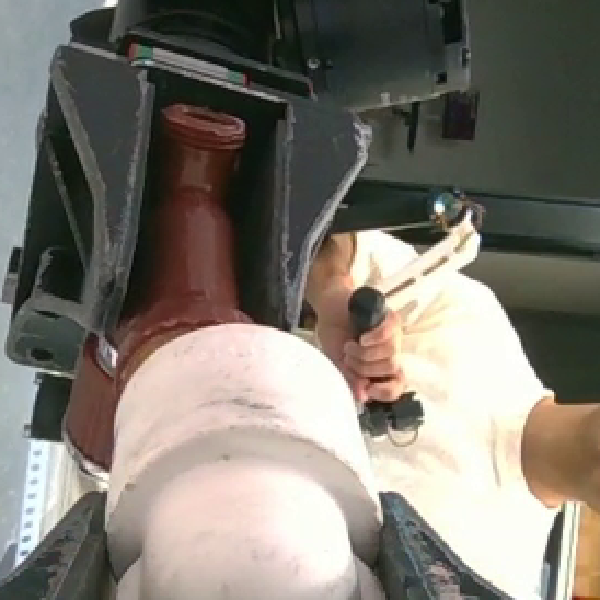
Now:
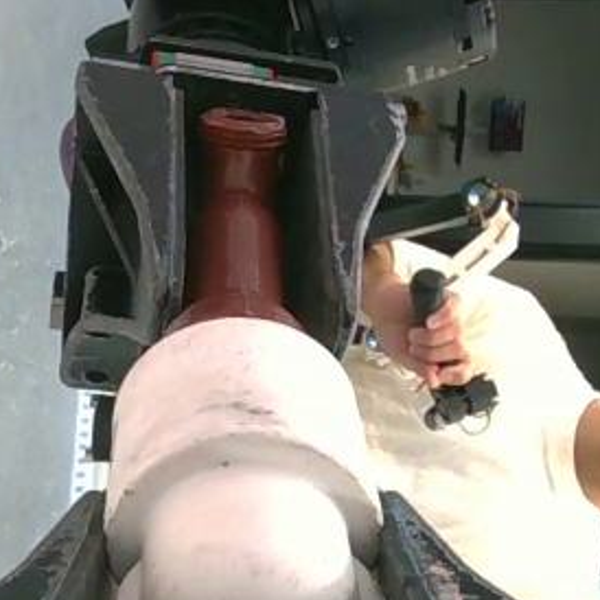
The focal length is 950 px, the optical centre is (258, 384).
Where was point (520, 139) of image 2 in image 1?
[472, 128]
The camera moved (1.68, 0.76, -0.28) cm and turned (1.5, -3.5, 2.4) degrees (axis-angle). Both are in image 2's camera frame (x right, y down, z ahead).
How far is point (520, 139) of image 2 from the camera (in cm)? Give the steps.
In image 1: (472, 128)
Lens distortion: small
Without the rotation = (472, 128) rotated by (-1.5, 3.5, -2.4) degrees = (522, 141)
Shift in x = 522 - 520 = 2 px, too small to triangulate
Depth by eye: about 462.3 cm
